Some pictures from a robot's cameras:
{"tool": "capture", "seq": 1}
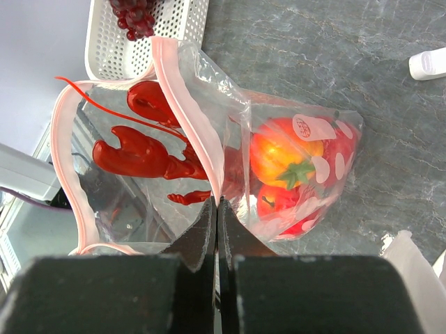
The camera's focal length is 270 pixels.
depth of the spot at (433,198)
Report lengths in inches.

~13 in

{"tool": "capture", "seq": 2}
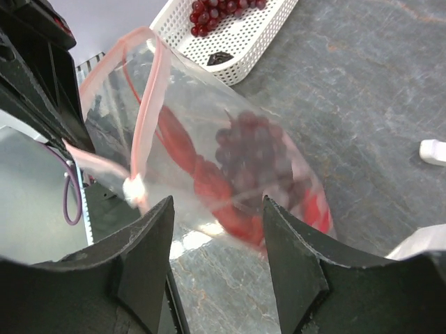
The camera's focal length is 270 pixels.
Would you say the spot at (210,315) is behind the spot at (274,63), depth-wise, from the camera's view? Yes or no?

no

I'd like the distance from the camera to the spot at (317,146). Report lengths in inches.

~18 in

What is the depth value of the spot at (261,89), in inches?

~21 in

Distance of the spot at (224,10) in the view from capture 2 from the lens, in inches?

~23 in

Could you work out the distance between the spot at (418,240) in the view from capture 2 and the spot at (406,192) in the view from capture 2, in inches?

~10 in

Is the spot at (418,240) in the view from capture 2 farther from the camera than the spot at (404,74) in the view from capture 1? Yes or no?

no

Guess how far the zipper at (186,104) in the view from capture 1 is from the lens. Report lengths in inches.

~6 in

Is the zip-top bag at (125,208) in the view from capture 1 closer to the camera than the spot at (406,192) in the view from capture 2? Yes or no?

no

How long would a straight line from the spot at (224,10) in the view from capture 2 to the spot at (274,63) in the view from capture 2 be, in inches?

~7 in

